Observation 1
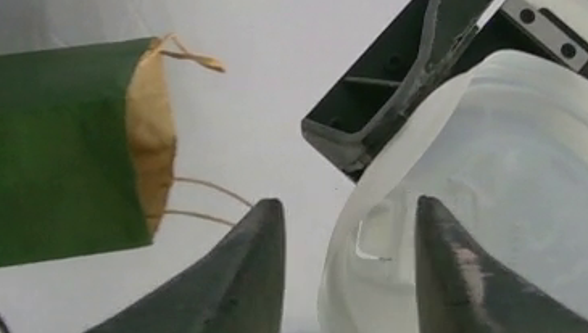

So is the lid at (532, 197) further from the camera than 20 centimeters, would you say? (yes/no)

No

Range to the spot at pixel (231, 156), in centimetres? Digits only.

80.9

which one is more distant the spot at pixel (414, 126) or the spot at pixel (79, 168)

spot at pixel (79, 168)

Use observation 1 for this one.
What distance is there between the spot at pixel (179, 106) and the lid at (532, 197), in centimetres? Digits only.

63.9

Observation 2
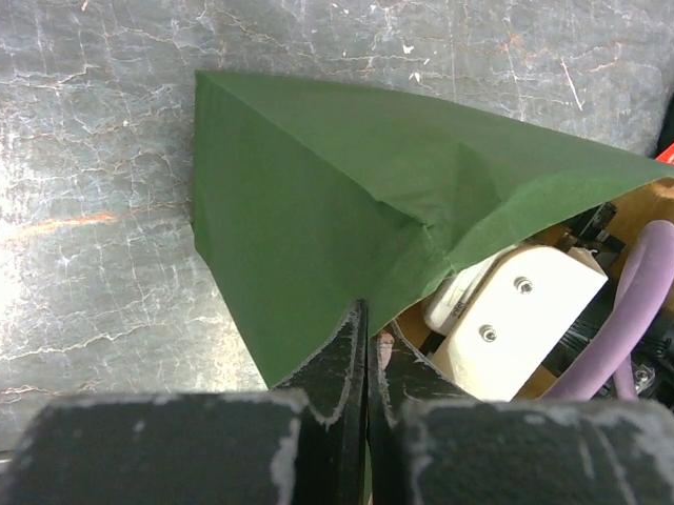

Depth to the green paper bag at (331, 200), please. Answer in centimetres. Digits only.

14.8

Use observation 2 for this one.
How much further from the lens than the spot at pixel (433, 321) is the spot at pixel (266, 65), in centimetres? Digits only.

20.2

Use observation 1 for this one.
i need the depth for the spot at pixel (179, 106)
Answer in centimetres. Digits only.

77.6

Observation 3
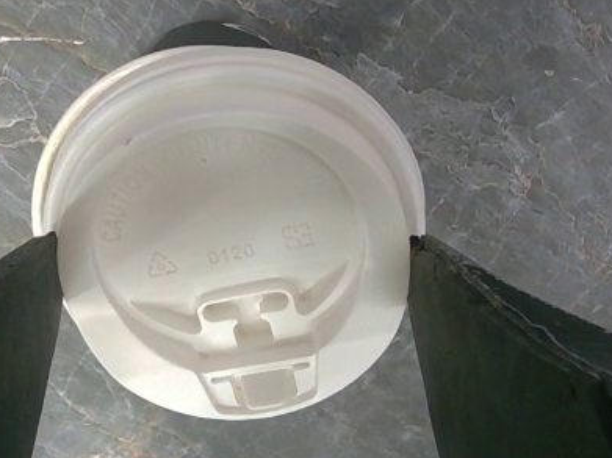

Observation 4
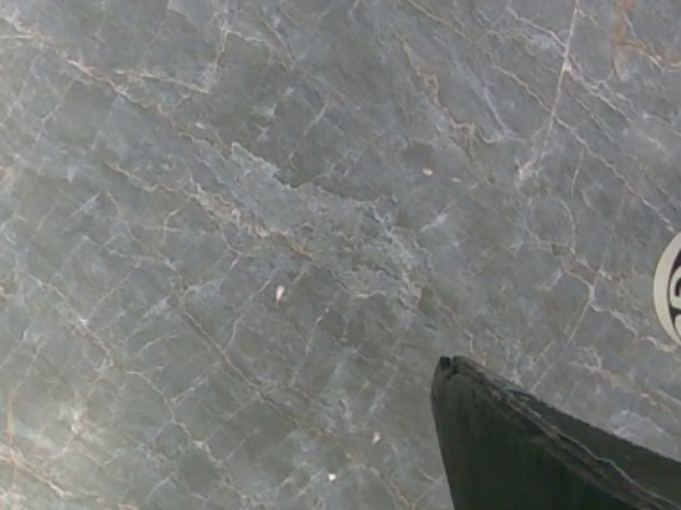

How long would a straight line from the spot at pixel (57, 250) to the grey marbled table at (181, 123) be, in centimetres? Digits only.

6.8

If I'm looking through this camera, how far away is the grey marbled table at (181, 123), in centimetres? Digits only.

29.2

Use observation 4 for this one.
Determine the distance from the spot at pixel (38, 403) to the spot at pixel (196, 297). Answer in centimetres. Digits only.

7.5

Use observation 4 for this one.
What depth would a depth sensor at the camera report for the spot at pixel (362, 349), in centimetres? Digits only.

31.7

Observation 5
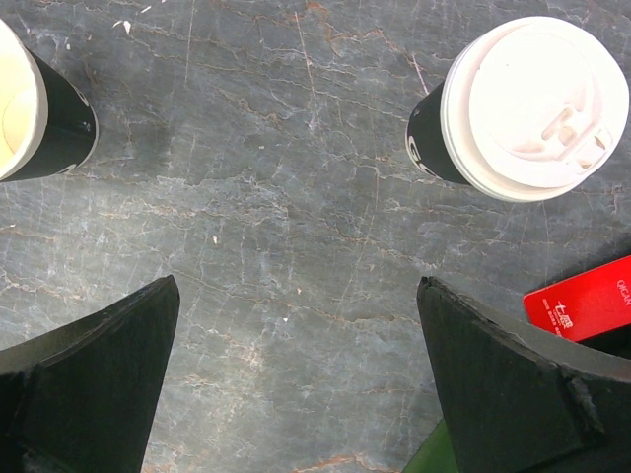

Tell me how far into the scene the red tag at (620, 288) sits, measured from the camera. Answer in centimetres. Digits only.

32.9

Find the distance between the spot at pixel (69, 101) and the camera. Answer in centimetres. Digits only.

23.2

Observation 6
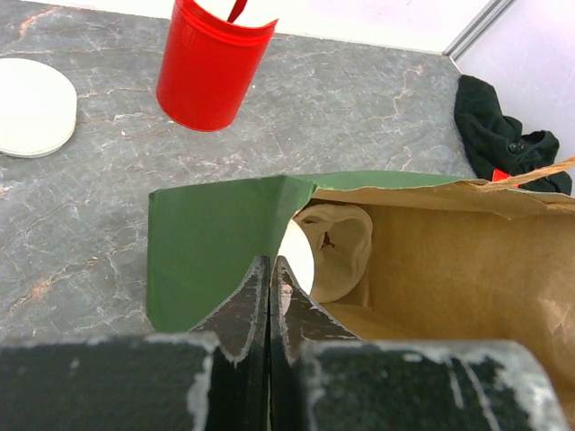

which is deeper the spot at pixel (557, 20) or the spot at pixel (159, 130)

spot at pixel (557, 20)

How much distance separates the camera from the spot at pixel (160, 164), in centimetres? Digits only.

43.3

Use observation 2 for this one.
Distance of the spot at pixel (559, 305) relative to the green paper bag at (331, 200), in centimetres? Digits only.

8.1

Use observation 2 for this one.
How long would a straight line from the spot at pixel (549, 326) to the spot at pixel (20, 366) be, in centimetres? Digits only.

33.2

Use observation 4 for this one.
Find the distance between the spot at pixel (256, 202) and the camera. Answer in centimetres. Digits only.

30.1

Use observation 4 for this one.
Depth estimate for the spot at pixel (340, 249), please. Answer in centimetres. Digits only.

31.1

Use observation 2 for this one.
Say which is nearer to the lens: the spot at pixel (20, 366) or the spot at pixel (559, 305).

spot at pixel (559, 305)

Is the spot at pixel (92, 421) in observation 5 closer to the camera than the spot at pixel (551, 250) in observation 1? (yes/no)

Yes

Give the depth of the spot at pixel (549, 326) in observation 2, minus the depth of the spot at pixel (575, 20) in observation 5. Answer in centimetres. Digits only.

-18.1

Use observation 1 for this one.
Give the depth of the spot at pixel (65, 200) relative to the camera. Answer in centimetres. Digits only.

48.8

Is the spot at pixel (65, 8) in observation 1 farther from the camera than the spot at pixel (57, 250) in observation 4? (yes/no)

Yes

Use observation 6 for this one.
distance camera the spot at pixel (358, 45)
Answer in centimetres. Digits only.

73.5

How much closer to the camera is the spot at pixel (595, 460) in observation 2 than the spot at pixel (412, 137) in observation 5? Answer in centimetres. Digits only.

26.8

